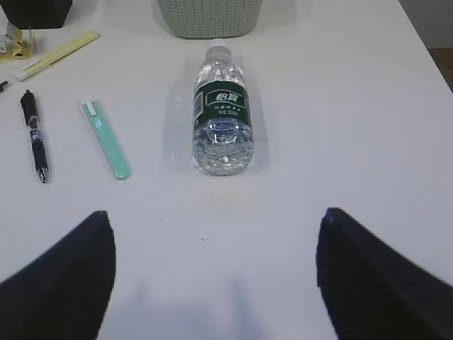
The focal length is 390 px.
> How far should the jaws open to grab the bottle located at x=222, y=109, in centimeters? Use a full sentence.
A grasp on the bottle located at x=222, y=109 requires a jaw opening of about 5.8 cm.
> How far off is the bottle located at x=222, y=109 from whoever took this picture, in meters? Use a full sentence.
From where the picture was taken, the bottle located at x=222, y=109 is about 0.381 m away.
